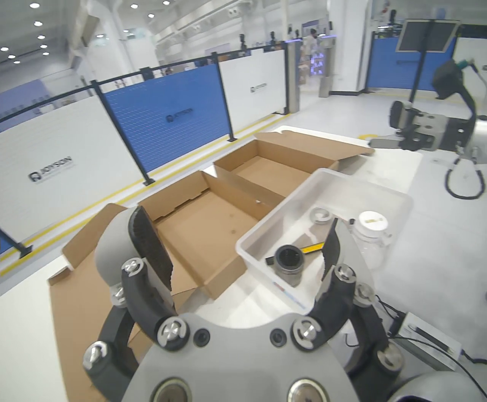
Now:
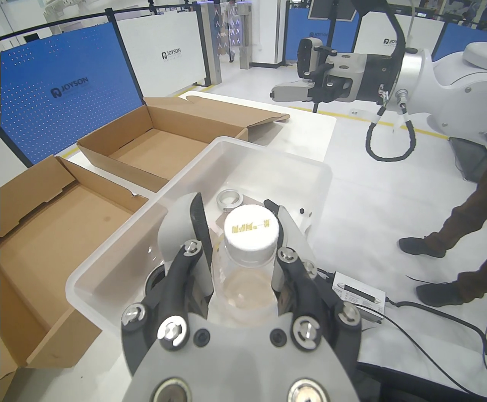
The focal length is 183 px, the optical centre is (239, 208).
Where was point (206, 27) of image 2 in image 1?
[291, 63]
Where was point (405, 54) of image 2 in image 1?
[477, 120]
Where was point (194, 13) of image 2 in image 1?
[282, 51]
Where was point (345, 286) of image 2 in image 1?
[417, 328]
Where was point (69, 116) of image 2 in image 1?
[175, 137]
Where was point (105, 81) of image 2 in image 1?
[205, 111]
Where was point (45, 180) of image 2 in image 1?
[193, 185]
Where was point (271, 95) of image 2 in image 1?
[368, 144]
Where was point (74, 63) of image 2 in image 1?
[185, 97]
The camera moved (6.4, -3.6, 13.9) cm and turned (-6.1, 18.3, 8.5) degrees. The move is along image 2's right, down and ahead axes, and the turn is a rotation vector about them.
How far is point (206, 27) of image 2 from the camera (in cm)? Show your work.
Match in image 1: (291, 63)
Lens distortion: too large to triangulate
Depth by eye: about 254.8 cm
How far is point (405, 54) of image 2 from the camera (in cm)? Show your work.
Match in image 1: (477, 120)
Lens distortion: too large to triangulate
Depth by eye: about 19.1 cm
